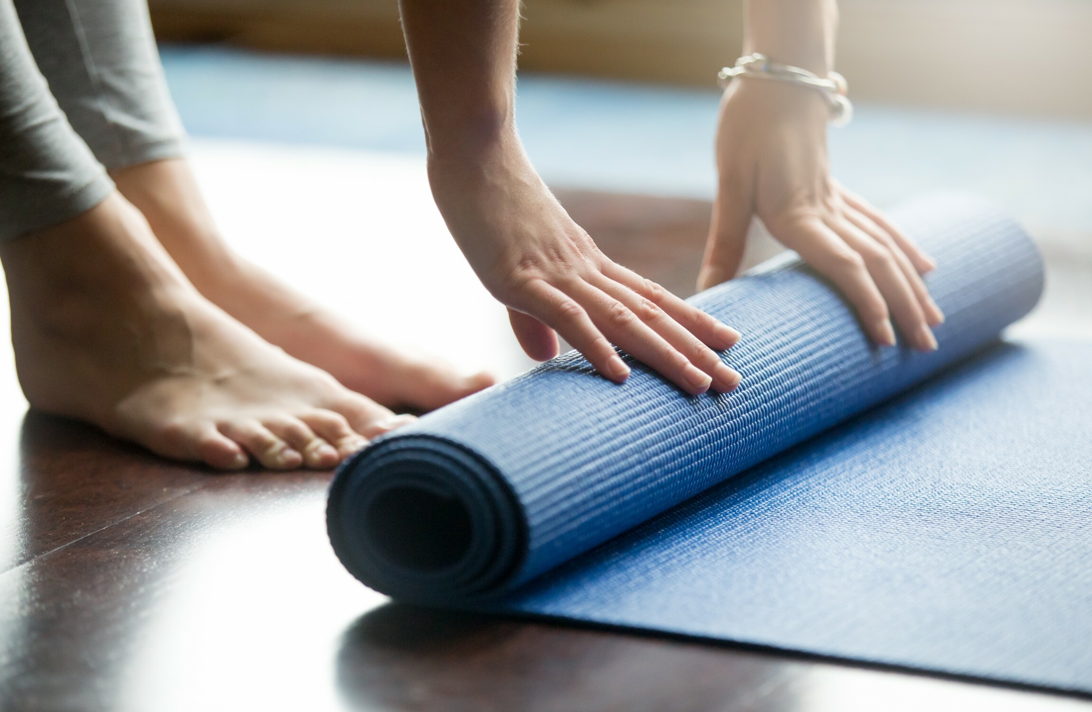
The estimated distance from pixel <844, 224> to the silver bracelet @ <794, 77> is 8 centimeters.
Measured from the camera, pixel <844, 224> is 98 centimeters away.
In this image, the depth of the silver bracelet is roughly 99 centimeters.
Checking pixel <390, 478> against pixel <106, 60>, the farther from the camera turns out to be pixel <106, 60>.
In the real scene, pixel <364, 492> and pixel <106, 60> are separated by 37 centimeters, point to point.
